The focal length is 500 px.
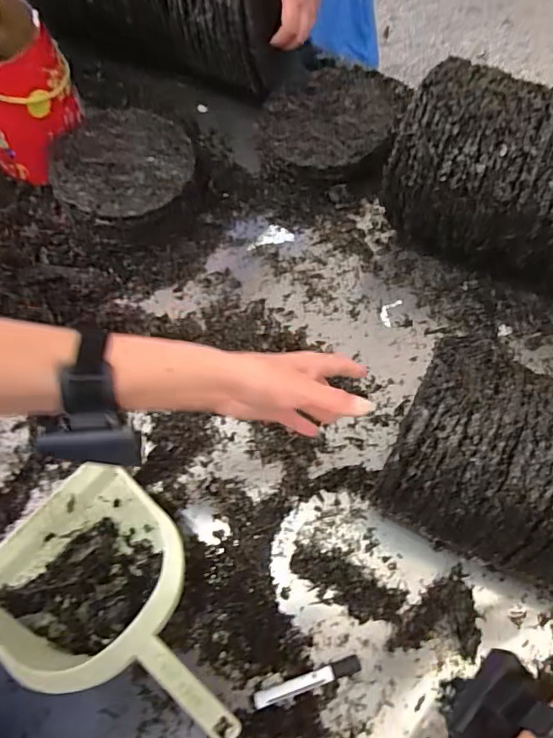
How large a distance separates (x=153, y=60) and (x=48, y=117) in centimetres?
31.5

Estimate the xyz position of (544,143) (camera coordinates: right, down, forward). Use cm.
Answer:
(31.6, -25.8, 60.0)

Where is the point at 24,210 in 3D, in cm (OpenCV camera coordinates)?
(-40.9, -25.0, 90.7)

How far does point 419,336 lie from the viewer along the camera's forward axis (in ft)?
2.389

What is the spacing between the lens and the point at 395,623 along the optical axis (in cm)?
55.0

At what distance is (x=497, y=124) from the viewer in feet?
2.032

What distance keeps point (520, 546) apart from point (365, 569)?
204 mm

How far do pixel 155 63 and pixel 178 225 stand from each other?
417 mm

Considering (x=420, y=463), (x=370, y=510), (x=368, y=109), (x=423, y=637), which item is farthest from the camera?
(x=368, y=109)

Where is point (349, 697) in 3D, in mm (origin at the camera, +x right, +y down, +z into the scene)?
(83, 375, 520)

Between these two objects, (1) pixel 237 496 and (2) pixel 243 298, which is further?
(2) pixel 243 298

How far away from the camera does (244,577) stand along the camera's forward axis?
0.587 m

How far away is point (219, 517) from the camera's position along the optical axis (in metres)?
0.625

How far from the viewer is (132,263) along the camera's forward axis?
820 mm

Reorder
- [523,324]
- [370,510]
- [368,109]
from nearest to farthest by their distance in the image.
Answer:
[370,510] < [523,324] < [368,109]

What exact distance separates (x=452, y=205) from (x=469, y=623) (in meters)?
0.522

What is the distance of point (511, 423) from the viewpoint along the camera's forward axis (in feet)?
1.433

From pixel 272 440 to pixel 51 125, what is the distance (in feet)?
1.952

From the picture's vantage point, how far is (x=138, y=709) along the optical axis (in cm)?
53.3

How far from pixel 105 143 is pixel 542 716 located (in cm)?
89.1

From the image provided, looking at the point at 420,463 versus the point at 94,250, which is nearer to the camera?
the point at 420,463

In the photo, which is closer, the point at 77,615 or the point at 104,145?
the point at 77,615

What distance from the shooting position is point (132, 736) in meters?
0.522
